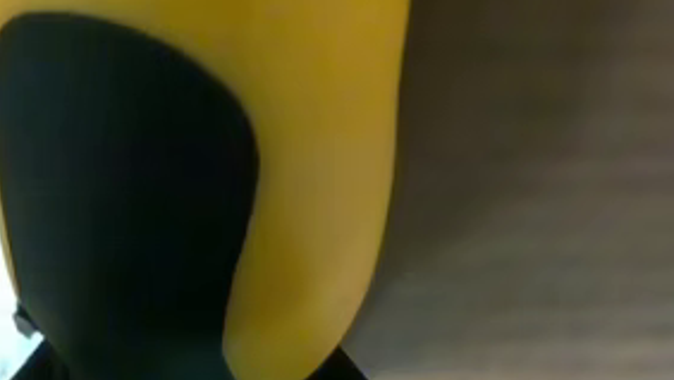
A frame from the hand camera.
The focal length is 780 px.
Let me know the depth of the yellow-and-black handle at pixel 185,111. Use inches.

Roughly 2 in from the viewpoint.

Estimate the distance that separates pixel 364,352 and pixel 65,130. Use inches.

Estimated: 2 in.

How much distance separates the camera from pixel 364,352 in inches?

4 in or so.

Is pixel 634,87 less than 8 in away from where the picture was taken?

yes

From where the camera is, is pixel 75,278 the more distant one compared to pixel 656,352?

no

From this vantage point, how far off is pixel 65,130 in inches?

Roughly 2 in from the viewpoint.

